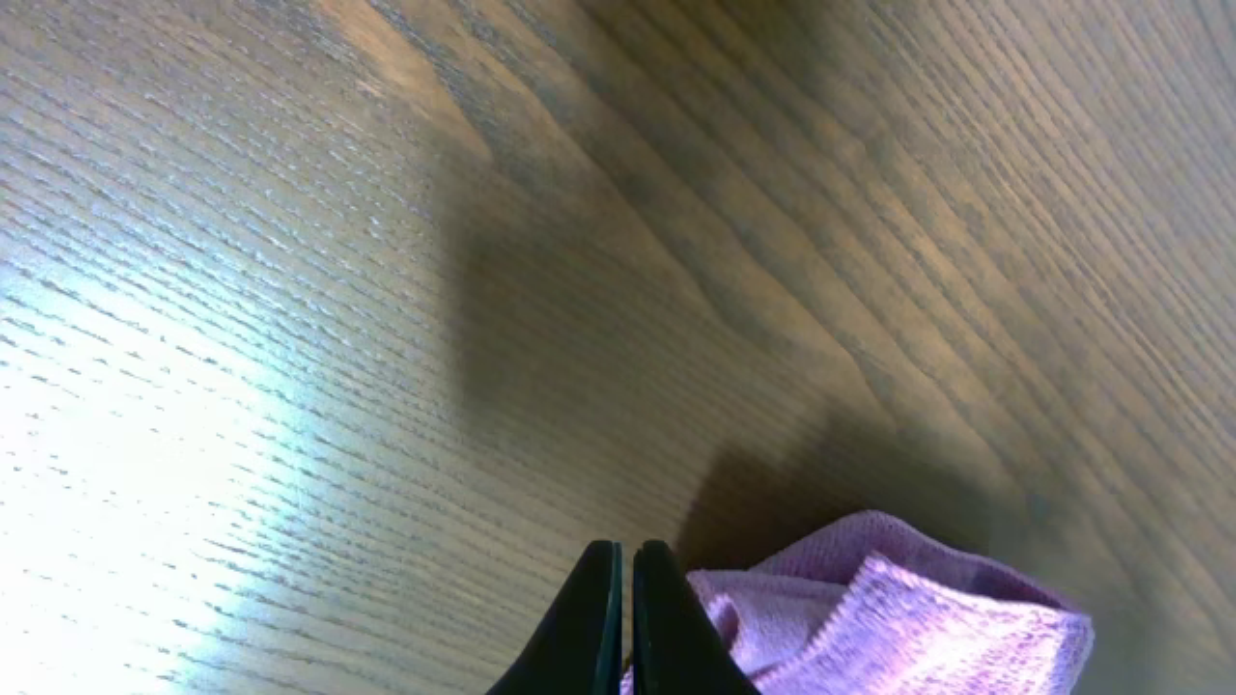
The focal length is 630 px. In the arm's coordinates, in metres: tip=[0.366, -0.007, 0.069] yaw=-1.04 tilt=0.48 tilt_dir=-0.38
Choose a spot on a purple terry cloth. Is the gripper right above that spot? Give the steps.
Purple terry cloth: at (873, 611)
Spot straight below the gripper: (508, 429)
Gap right in the image: about 0.082 m
Gap up in the image: about -0.042 m
Image right, in the arm's axes = (cos(yaw), sin(yaw)) = (cos(-1.04), sin(-1.04)) = (0.506, -0.862)
Image up, in the arm's axes = (-sin(yaw), cos(yaw)) = (0.862, 0.506)
Move = gap right * image right + gap up * image up = 0.082 * (0.506, -0.862) + (-0.042) * (0.862, 0.506) = (0.005, -0.092) m
New position = tip + move = (0.366, -0.007) + (0.005, -0.092) = (0.371, -0.099) m
Distance to move = sqrt(0.005^2 + (-0.092)^2) = 0.092 m
Lined up (within 0.02 m)? 0.092 >= 0.02, so no
